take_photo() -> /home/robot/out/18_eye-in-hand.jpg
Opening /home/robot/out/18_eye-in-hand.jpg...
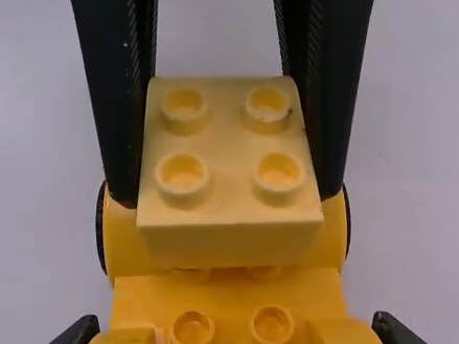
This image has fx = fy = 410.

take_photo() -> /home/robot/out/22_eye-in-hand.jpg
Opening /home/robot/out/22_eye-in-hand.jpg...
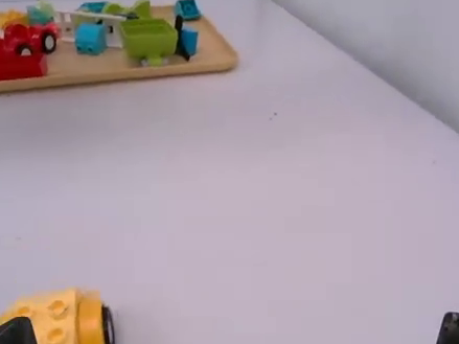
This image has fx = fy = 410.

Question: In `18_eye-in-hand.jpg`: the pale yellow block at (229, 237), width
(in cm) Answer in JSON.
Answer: {"answer_cm": 3.2}

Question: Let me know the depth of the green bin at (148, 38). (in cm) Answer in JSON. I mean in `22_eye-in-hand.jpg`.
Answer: {"answer_cm": 49.4}

